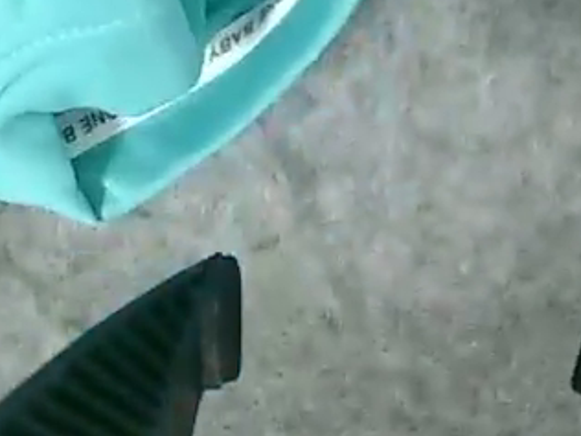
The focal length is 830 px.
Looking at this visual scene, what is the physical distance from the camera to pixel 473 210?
20.0 centimetres

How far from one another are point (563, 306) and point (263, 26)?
106mm

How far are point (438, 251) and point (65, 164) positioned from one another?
92 millimetres

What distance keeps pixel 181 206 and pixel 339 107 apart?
0.05m

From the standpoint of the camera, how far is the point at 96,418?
0.10m

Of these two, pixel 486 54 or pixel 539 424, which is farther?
pixel 539 424

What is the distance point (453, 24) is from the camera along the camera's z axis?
176 millimetres

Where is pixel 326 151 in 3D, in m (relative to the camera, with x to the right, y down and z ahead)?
(0.008, -0.016, 0.194)

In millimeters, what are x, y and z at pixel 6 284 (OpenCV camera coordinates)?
(-73, 17, 217)

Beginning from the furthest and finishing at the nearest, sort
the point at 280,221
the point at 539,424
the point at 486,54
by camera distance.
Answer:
1. the point at 539,424
2. the point at 280,221
3. the point at 486,54

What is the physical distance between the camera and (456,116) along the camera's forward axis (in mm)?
187

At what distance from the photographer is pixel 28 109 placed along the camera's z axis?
183mm

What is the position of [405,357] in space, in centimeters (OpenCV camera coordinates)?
(3.1, 3.7, 22.5)

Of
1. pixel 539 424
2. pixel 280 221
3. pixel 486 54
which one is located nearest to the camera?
pixel 486 54

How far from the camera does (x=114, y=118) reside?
191mm

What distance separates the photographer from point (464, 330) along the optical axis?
220 mm

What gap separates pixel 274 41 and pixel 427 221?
59 millimetres

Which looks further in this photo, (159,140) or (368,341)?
(368,341)

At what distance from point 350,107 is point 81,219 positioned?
0.07 metres

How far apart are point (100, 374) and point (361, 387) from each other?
0.14 meters

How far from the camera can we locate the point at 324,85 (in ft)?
0.61

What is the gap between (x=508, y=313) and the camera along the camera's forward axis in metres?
0.22

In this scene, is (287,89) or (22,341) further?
(22,341)
